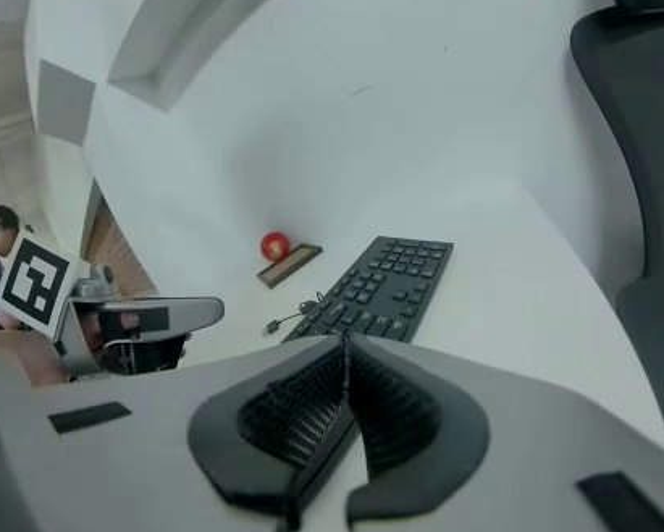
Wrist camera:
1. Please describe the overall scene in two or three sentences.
A wide-angle view looks past a gripper with dark, textured fingers towards a white surface holding a black keyboard, a round red object and a small flat item with a brown border. On the left, a second gripper-like device bearing a black-and-white square marker is visible, with part of a person behind it. A black chair stands at the right edge.
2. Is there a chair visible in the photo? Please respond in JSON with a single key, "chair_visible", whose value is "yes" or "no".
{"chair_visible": "yes"}
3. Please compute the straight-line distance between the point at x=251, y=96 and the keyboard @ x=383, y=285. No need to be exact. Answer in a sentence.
I get 523 millimetres.
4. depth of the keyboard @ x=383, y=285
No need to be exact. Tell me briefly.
Looks like 297 millimetres.
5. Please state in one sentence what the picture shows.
The picture shows a gripper in front of a white table on which there are a black keyboard, a round red object and a small brown-edged item.
